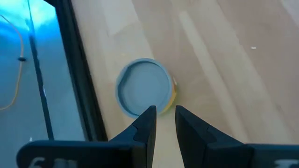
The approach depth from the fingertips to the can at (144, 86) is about 5.6 centimetres.
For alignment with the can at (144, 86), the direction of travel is left.
